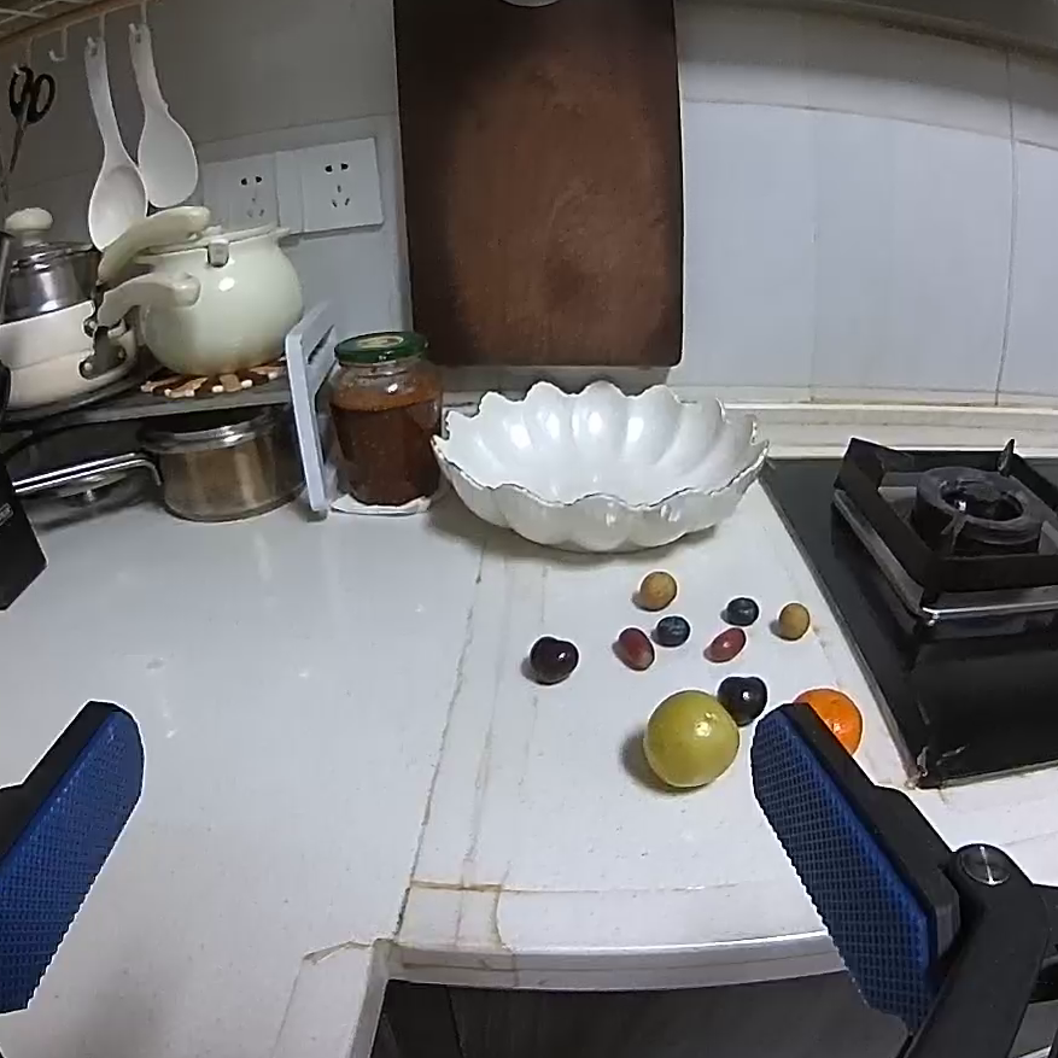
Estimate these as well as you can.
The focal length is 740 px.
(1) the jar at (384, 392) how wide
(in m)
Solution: 0.094
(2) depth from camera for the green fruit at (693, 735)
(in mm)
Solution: 330
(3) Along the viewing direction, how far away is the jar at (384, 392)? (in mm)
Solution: 633
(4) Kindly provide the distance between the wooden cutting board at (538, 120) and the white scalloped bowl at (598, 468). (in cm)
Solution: 33.9
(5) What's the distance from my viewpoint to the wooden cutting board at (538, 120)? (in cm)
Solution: 63.1
